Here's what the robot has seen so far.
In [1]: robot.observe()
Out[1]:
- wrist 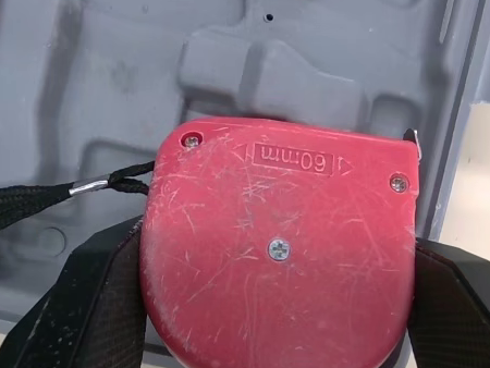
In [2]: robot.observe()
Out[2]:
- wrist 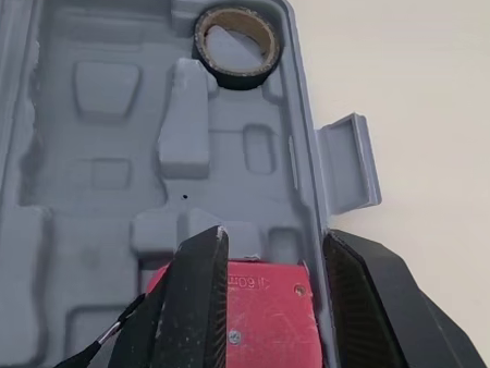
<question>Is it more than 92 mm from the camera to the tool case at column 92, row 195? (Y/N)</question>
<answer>Y</answer>
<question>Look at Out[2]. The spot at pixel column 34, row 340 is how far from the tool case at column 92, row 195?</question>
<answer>About 57 mm.</answer>
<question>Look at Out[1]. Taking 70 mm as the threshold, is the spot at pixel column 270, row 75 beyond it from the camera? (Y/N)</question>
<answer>Y</answer>
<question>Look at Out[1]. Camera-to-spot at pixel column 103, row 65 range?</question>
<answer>Roughly 115 mm.</answer>
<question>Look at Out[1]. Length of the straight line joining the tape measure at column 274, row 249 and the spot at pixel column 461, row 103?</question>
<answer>I get 64 mm.</answer>
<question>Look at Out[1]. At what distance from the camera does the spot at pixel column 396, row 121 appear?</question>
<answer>Roughly 118 mm from the viewpoint.</answer>
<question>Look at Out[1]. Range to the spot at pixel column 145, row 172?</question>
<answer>Estimated at 110 mm.</answer>
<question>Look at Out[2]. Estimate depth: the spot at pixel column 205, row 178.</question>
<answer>That's 176 mm.</answer>
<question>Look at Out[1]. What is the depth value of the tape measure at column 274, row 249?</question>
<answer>Somewhere near 85 mm.</answer>
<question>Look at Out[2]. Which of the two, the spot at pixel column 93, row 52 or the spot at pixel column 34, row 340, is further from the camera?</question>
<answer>I'd go with the spot at pixel column 93, row 52.</answer>
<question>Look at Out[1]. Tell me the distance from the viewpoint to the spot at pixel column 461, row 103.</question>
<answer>Roughly 109 mm from the viewpoint.</answer>
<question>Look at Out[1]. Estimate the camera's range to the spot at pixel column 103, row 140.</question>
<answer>Close to 114 mm.</answer>
